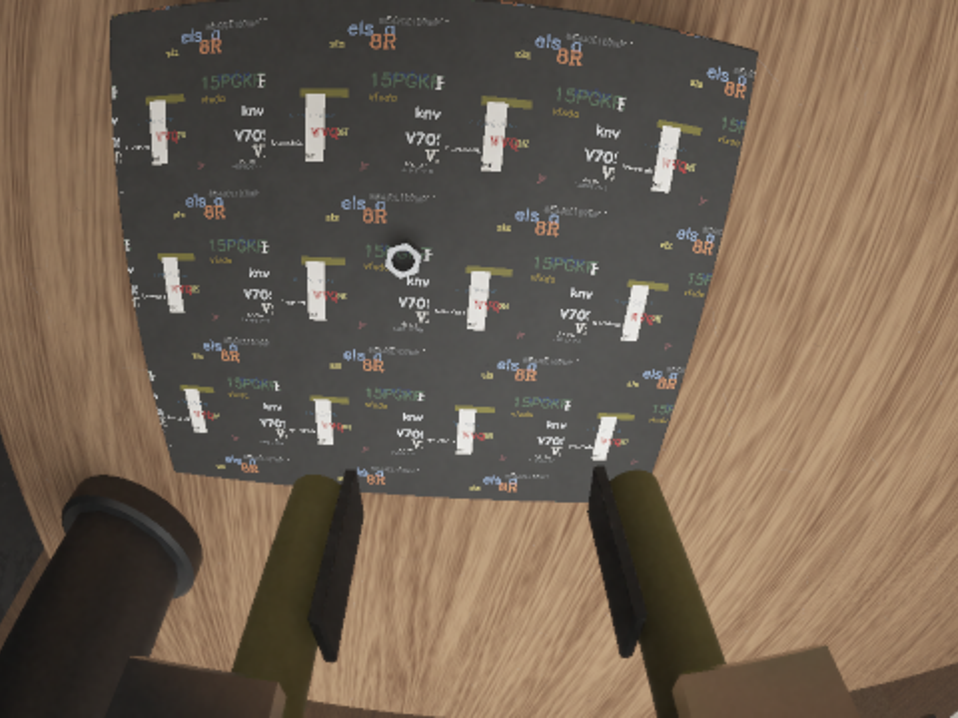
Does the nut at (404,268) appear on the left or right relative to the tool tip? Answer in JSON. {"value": "left"}
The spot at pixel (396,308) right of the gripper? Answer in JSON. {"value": false}
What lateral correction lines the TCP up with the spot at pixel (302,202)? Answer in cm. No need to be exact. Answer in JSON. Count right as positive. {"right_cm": -5}
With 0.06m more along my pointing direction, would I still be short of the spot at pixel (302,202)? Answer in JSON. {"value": true}
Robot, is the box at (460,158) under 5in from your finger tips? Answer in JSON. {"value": true}
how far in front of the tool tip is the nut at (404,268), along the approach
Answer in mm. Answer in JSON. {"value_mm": 89}
